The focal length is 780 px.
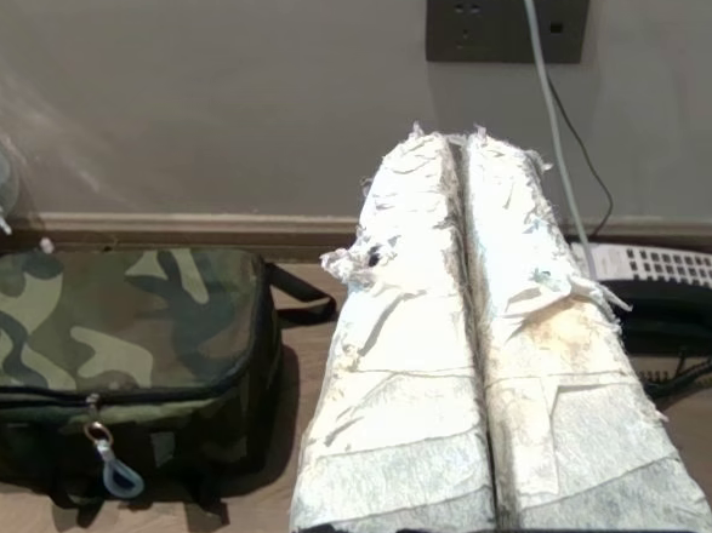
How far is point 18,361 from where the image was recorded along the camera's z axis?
804 mm

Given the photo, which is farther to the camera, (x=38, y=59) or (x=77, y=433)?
(x=38, y=59)

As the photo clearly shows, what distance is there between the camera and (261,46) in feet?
2.906

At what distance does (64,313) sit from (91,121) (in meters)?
0.271

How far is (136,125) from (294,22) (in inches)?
10.04

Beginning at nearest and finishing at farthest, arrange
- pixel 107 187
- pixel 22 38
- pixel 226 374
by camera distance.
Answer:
pixel 226 374 → pixel 22 38 → pixel 107 187

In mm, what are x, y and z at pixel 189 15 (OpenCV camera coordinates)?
(-184, -281, 862)

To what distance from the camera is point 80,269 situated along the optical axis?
0.875m

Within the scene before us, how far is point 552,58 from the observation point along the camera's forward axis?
33.98 inches

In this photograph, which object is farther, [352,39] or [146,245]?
[146,245]

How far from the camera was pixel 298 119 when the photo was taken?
3.128 feet

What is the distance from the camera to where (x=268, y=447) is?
906mm

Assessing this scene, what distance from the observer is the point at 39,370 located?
795mm

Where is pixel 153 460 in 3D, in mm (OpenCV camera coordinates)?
(-205, 196, 822)

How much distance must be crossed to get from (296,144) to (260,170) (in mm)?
66

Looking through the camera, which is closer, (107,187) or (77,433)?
(77,433)

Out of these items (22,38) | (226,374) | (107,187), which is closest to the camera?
(226,374)

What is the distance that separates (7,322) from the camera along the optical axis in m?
0.836

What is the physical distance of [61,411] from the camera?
2.547 ft

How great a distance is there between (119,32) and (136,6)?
42mm

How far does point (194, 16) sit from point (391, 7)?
0.722 ft

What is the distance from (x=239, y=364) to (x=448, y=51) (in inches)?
16.14

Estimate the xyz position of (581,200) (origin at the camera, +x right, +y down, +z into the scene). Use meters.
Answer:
(0.298, -0.088, 1.018)
